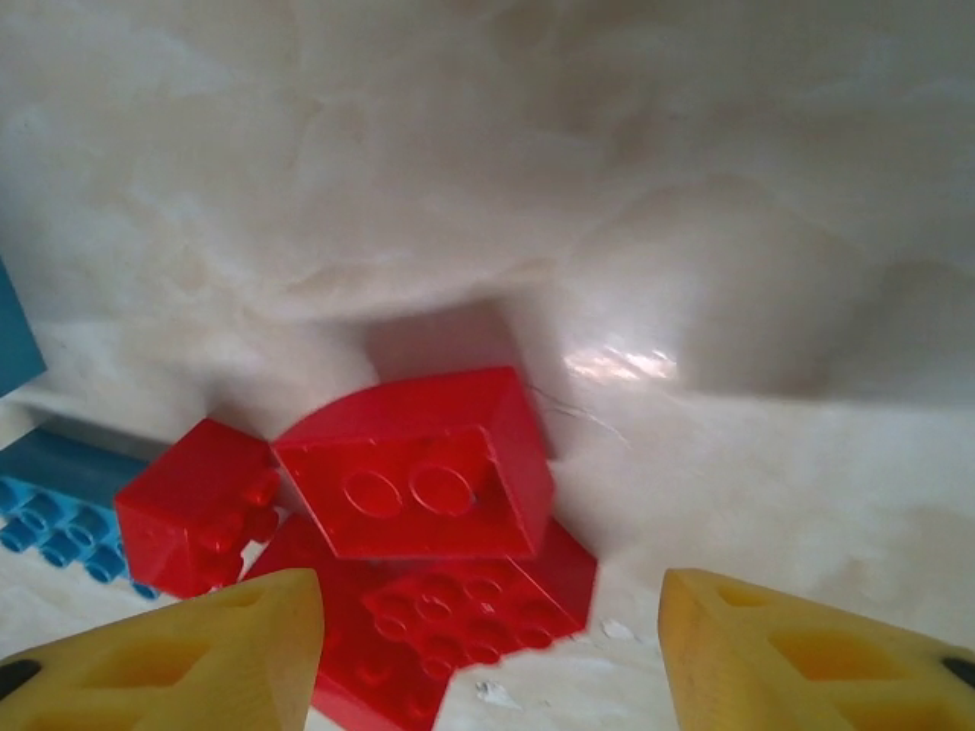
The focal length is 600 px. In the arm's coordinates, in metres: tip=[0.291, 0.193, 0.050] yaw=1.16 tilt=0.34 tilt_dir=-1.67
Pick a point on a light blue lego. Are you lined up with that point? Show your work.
Light blue lego: at (58, 483)
Going straight down, the gripper lands at: (529, 499)
Gap right in the image: about -0.135 m
Gap up in the image: about -0.035 m (measured in the arm's xy plane; from this camera angle, the point appears above the landing spot)
Image right, in the arm's axes = (cos(yaw), sin(yaw)) = (cos(1.16), sin(1.16)) = (0.399, 0.917)
Image up, in the arm's axes = (-sin(yaw), cos(yaw)) = (-0.917, 0.399)
Move = gap right * image right + gap up * image up = -0.135 * (0.399, 0.917) + (-0.035) * (-0.917, 0.399) = (-0.022, -0.138) m
Goal = tip + move = (0.291, 0.193) + (-0.022, -0.138) = (0.269, 0.055) m
Length of the move = sqrt((-0.022)^2 + (-0.138)^2) = 0.140 m
Lined up (within 0.02 m)? 0.140 >= 0.02, so no
